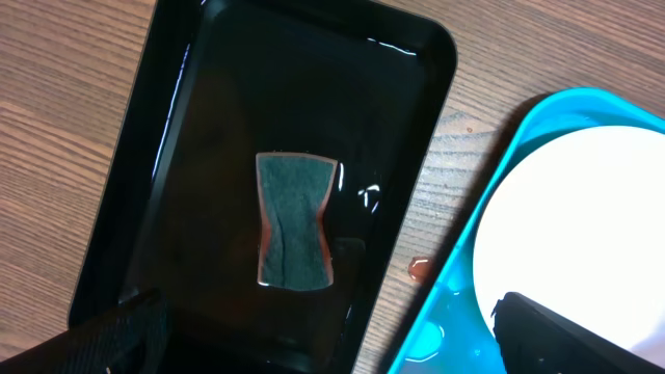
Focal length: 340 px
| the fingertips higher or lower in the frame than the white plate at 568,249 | lower |
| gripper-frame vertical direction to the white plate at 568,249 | down |
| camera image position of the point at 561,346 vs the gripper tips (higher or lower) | lower |
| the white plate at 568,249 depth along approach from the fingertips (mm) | 134 |
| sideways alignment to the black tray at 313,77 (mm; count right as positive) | -15 |
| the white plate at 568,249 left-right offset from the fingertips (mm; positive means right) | +176 |
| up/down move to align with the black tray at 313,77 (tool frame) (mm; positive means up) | +36 |
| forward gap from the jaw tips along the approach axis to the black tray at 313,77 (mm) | 185 |
